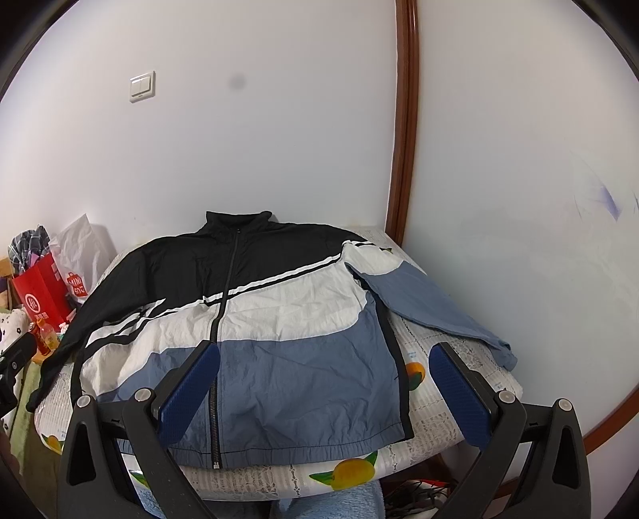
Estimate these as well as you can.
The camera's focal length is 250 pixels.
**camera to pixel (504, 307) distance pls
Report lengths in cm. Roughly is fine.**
approx. 46 cm

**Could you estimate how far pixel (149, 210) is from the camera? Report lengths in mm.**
approx. 646 mm

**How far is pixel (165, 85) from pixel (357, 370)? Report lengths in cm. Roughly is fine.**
approx. 88 cm

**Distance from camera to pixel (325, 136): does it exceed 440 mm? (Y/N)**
Y

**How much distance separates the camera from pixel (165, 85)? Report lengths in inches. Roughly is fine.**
approx. 18 in

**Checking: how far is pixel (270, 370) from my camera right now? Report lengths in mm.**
approx. 326 mm

